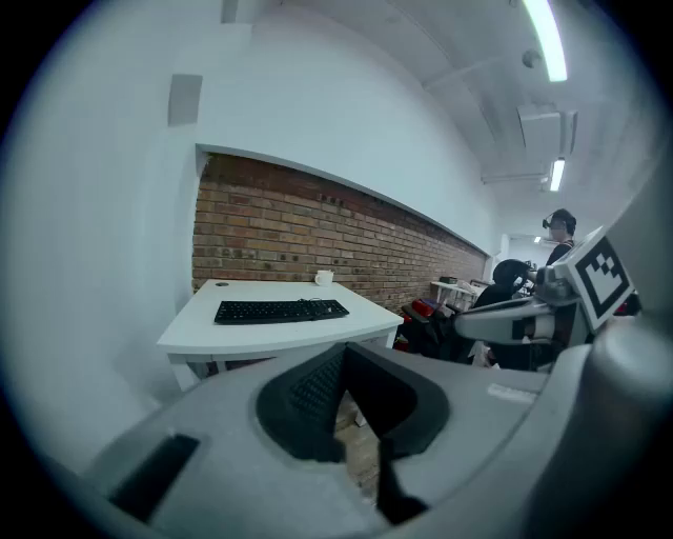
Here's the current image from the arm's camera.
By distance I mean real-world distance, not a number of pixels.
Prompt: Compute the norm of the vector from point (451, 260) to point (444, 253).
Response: 0.32 metres.

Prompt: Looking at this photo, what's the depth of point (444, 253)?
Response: 1.91 metres.

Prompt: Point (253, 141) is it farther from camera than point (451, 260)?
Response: No.

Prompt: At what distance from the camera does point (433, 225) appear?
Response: 1.65 metres.

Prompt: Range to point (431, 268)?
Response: 1.78 metres.

